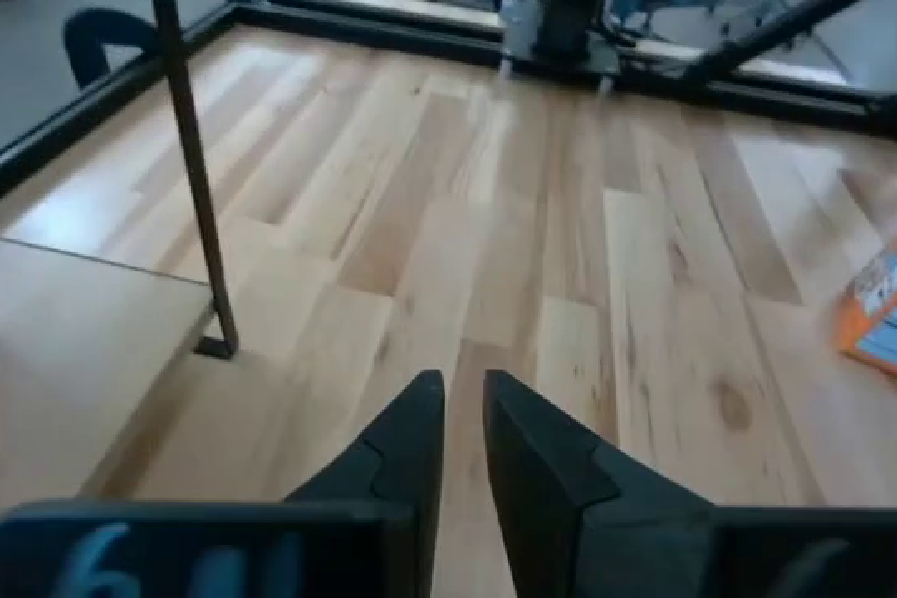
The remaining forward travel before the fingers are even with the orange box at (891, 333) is 19.0cm.
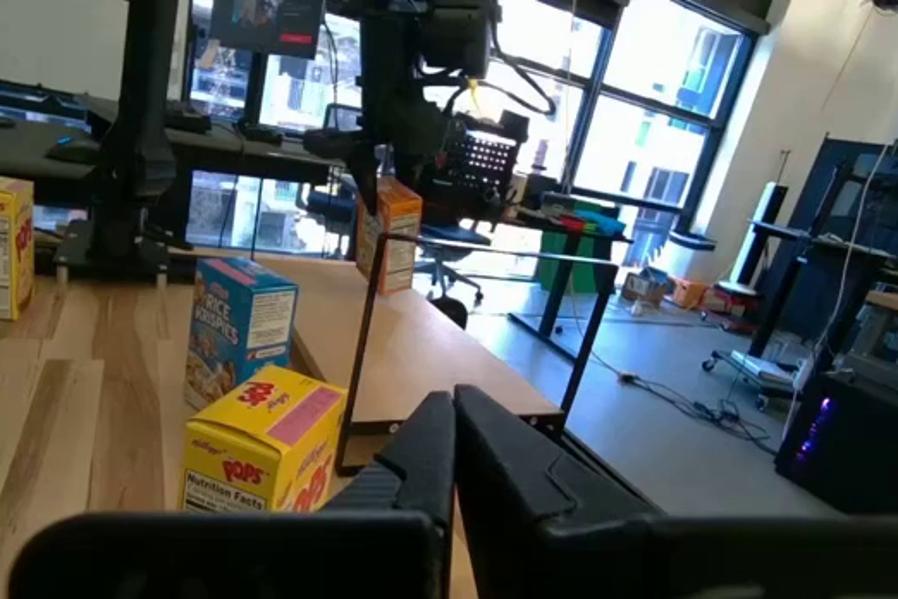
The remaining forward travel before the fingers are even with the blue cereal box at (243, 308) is 27.3cm.
